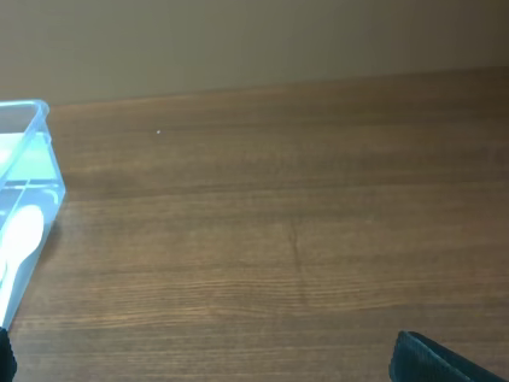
**The white spoon seen at (24, 230) left of the gripper?**
Yes.

**Distance the end effector must still advance to draw level with the white spoon seen at (24, 230)? Give it in centimeters. Leave out the unit.**
24.2

